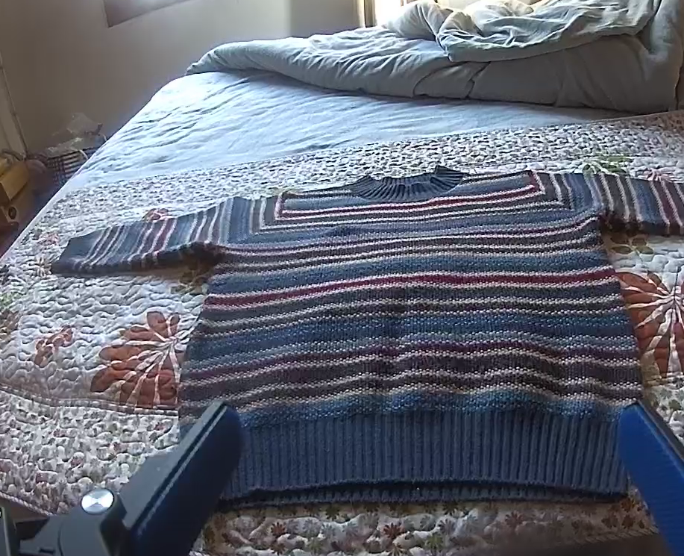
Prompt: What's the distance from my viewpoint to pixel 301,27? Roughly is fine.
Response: 203 cm

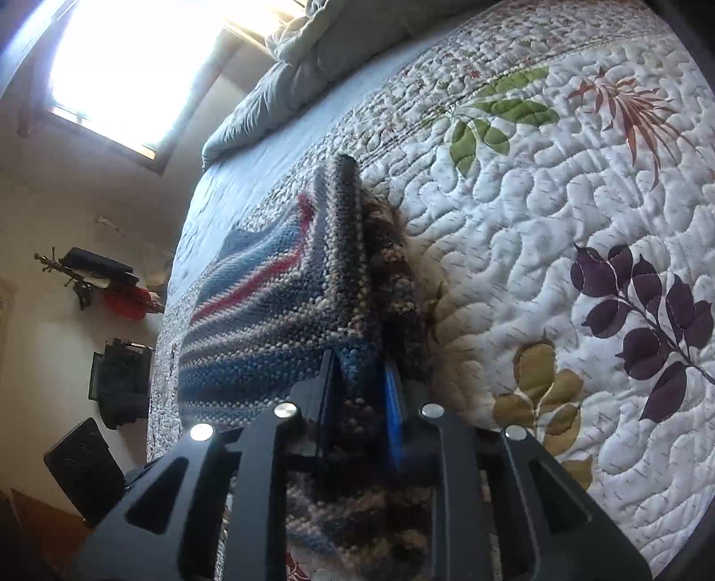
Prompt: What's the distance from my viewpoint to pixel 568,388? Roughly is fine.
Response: 8 cm

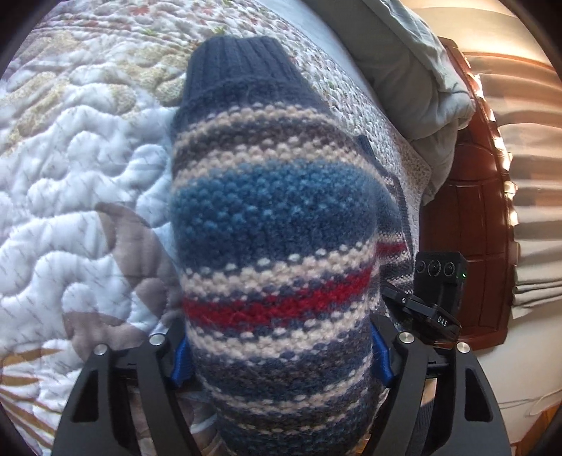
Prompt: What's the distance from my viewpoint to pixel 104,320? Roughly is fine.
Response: 6 cm

